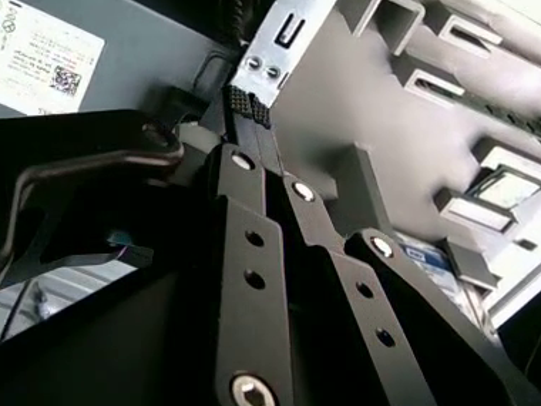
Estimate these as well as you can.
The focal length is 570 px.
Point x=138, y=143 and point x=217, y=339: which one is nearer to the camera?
point x=217, y=339
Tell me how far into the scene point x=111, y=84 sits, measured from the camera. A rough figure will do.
about 204 millimetres
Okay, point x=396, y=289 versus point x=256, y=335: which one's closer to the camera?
point x=256, y=335
